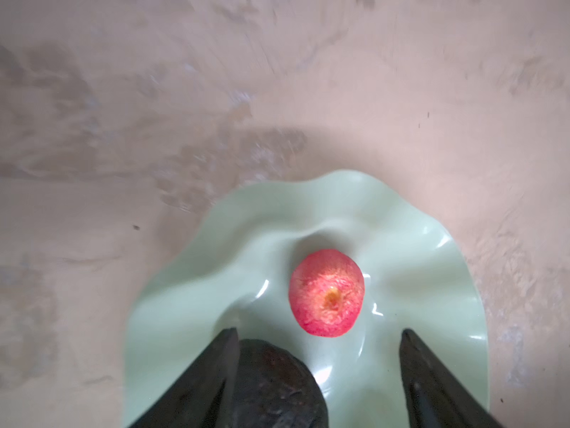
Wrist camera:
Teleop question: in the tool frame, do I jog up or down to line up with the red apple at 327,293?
down
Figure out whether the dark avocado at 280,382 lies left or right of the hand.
left
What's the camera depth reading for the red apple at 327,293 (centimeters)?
15.5
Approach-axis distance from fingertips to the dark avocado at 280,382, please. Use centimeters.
2.3
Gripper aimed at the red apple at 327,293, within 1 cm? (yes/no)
No.
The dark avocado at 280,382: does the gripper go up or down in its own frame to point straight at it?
down
